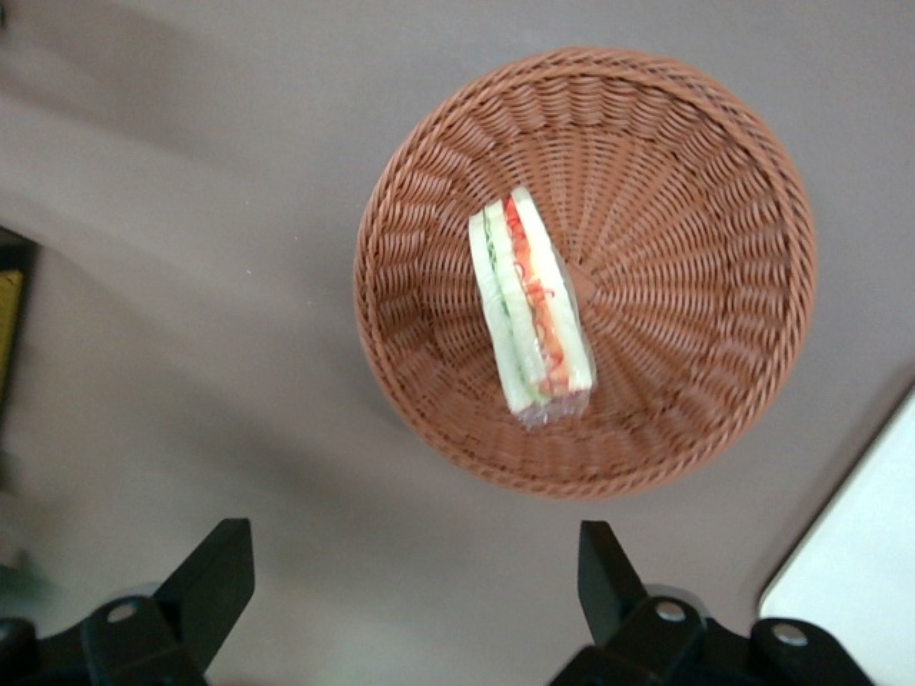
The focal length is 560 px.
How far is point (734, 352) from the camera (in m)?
0.381
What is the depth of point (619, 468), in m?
0.396
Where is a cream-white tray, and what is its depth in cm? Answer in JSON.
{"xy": [858, 558], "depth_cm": 44.1}
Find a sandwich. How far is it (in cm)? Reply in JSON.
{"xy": [532, 307], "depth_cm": 32.3}
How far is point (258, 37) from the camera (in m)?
0.389
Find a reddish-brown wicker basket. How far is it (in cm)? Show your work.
Location: (714, 215)
Edges: (421, 437), (748, 110)
Apparent size = √((748 − 421)² + (437 − 110)²) = 462 px
Physical size ≈ 28.9 cm
Distance = focal length × physical size ÷ apparent size = 560 × 28.9 ÷ 462 = 35.0 cm
